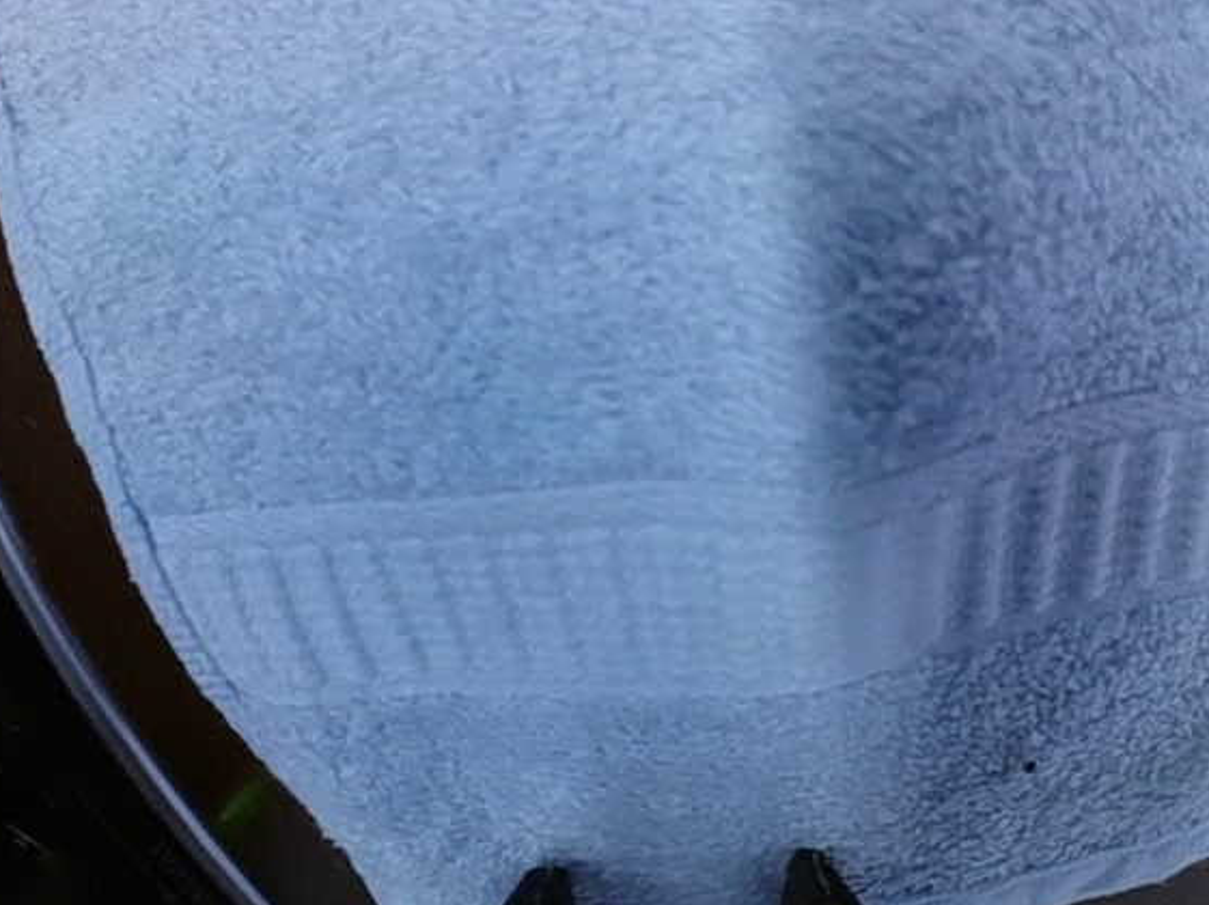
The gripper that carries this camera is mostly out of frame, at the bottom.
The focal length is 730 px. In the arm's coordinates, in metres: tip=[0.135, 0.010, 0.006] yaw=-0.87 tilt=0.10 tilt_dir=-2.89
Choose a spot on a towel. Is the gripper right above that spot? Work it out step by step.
Towel: pixel (673, 440)
Going straight down, the gripper lands at: (680, 884)
Gap right in the picture ≈ -0.001 m
Gap up in the picture ≈ 0.067 m
Picture right, in the arm's axes = (cos(yaw), sin(yaw)) = (cos(-0.87), sin(-0.87)) = (0.645, -0.764)
Picture up, in the arm's axes = (-sin(yaw), cos(yaw)) = (0.764, 0.645)
Move = gap right × picture right + gap up × picture up = -0.001 × (0.645, -0.764) + 0.067 × (0.764, 0.645) = (0.051, 0.044) m
New position = tip + move = (0.135, 0.010) + (0.051, 0.044) = (0.186, 0.054) m
Distance to move = √(0.051² + 0.044²) = 0.067 m
Lined up (within 0.02 m)? 0.067 ≥ 0.02, so no
